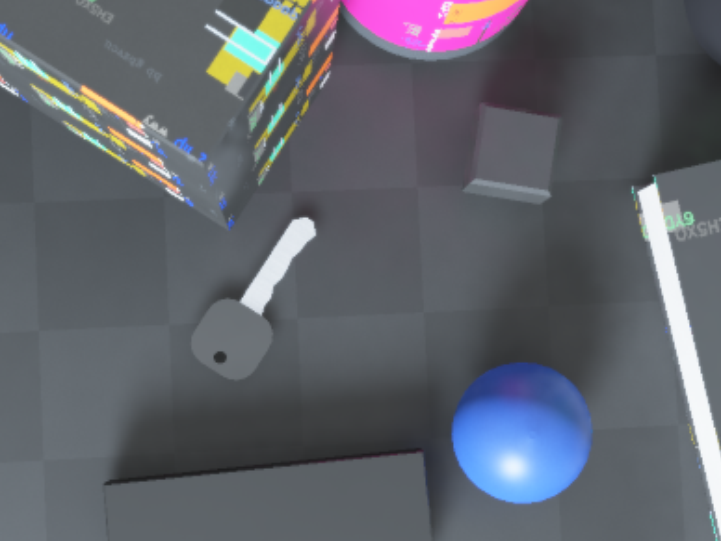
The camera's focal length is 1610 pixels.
The spot at (231,10) appears at a camera distance of 355 mm.
The camera sees the block at (268,523) at a depth of 489 mm.
The Euclidean distance from the cube at (511,153) to the ball at (523,432) measures 86 mm.
Relative to the camera, the ball at (523,432) sits at a depth of 469 mm.
Looking through the camera, the cube at (511,153) is about 491 mm away.
Relative to the camera, the key at (246,316) sits at a depth of 506 mm.
